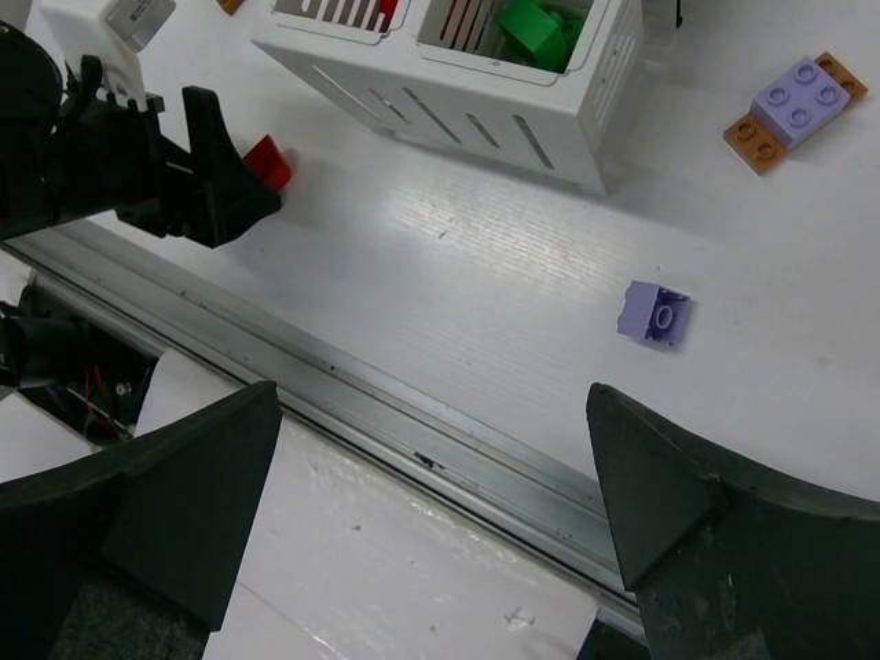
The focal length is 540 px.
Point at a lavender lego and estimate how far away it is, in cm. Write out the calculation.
Location: (805, 96)
Edge pixels: (780, 78), (818, 127)
Apparent size = √((818 - 780)² + (127 - 78)²) = 62 px
Actual size ≈ 3.3 cm
Depth = focal length × actual size / apparent size = 540 × 3.3 / 62 = 28.7 cm
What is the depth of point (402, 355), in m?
0.391
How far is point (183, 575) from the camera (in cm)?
9.8
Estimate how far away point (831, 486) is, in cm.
29.1
